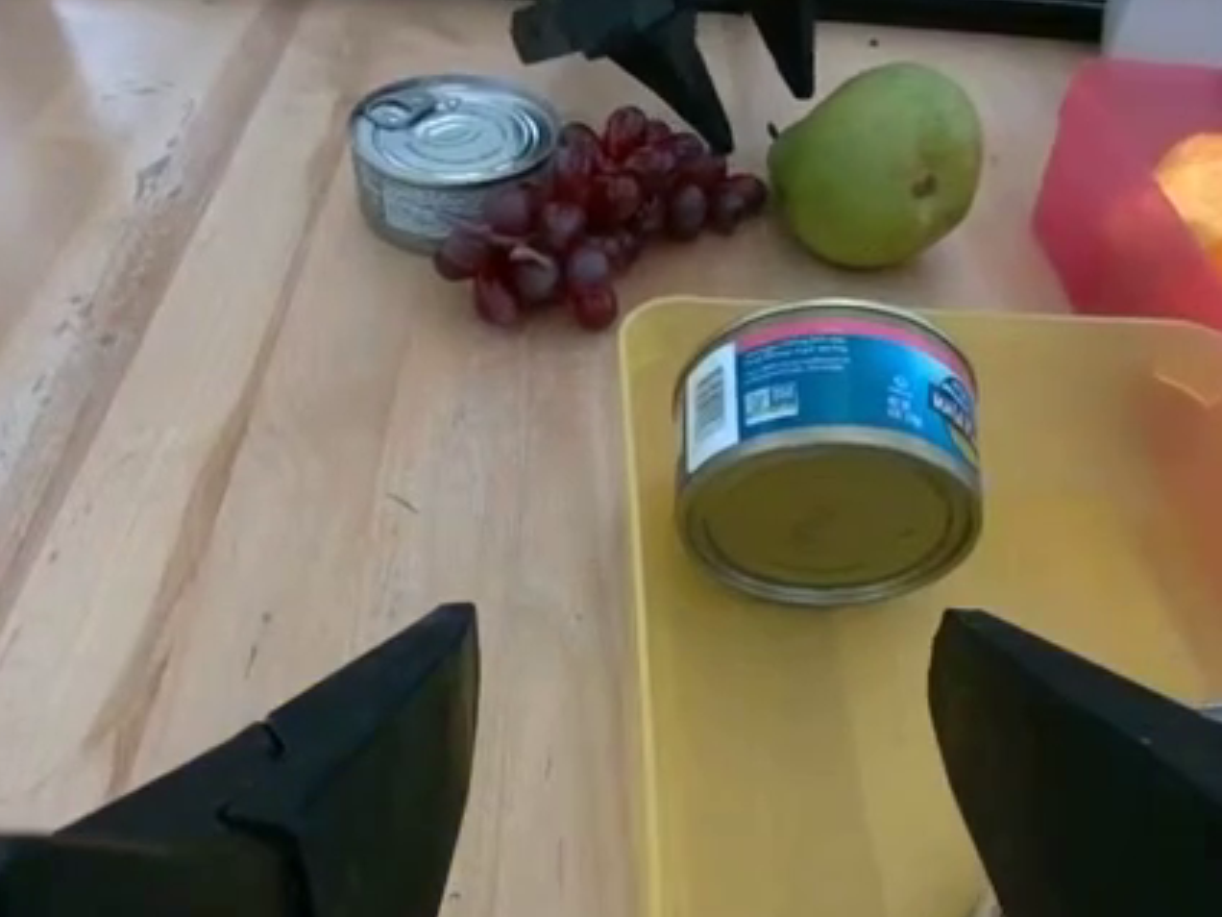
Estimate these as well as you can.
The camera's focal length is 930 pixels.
Is the can at (825, 393) more than 14 cm wide, edge to edge? Answer: No
Distance of the can at (825, 393) from the lens? Use cm. Roughly is fine. Answer: About 22 cm.
Measure how far the can at (825, 393) and the yellow bin at (1177, 552) are from each other. Use cm. Roughly is fine. Answer: Roughly 15 cm in a straight line.
Work out how far the yellow bin is from the camera's viewpoint. Use cm. Roughly is fine. Answer: Maybe 29 cm.
